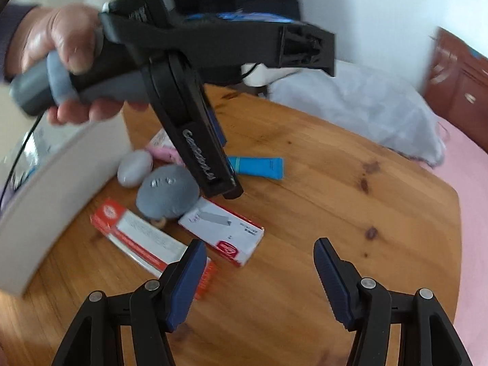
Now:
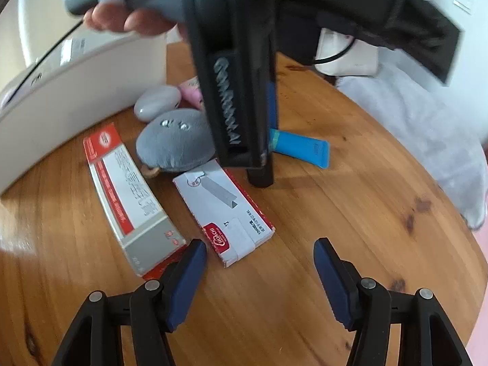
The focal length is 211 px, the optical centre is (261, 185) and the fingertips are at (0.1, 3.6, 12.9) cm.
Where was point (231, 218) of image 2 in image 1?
[231, 232]
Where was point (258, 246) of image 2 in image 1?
[258, 244]
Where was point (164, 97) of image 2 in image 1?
[140, 162]
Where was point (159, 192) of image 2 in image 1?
[175, 234]
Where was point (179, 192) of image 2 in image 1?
[187, 229]
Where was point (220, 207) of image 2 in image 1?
[221, 228]
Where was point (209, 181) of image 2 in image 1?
[205, 214]
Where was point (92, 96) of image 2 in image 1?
[78, 180]
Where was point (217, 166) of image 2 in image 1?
[206, 201]
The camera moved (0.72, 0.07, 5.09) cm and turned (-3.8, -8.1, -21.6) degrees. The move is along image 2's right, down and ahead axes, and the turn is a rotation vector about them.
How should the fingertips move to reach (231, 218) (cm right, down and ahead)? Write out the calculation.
In image 1: (231, 232)
Lens distortion: small
Without the rotation = (231, 232) rotated by (3.8, 8.1, 21.6) degrees = (248, 209)
Parallax in x = 248 − 231 = 17 px
Pixels from centre = 248 − 261 = -13 px
Depth = (focal length × move right − pixels from centre × move ahead) ÷ parallax = (211 × 0.72 − (-13) × 5.09) ÷ 17 = (151.92 − (-66.17)) ÷ 17 = 218.09 ÷ 17 = 12.8 cm
Right of the camera = (x − centre x) × depth ÷ focal length = (231 − 261) × 12.8 ÷ 211 = -1.8 cm
Down from the camera = (y − centre y) × depth ÷ focal length = (218 − 185) × 12.8 ÷ 211 = 2.0 cm
Offset = (right, down, depth) − fingertips = (-1.8, 2.0, 12.8) − (0.1, 3.6, 12.9) = (-1.9, -1.6, -0.1) cm
Between the fingers? maybe
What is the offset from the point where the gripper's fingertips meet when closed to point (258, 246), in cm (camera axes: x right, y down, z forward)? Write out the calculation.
In image 1: (258, 244)
Lens distortion: small
Without the rotation = (258, 244) rotated by (3.8, 8.1, 21.6) degrees = (268, 230)
Parallax in y = 230 − 246 = -16 px
Pixels from centre = 230 − 185 = 45 px
Depth = (focal length × move down − pixels from centre × move ahead) ÷ parallax = (211 × 0.07 − 45 × 5.09) ÷ (-16) = (14.77 − 229.05) ÷ (-16) = -214.28 ÷ (-16) = 13.4 cm
Right of the camera = (x − centre x) × depth ÷ focal length = (258 − 261) × 13.4 ÷ 211 = -0.2 cm
Down from the camera = (y − centre y) × depth ÷ focal length = (246 − 185) × 13.4 ÷ 211 = 3.9 cm
Offset = (right, down, depth) − fingertips = (-0.2, 3.9, 13.4) − (0.1, 3.6, 12.9) = (-0.3, 0.3, 0.5) cm
Between the fingers? yes
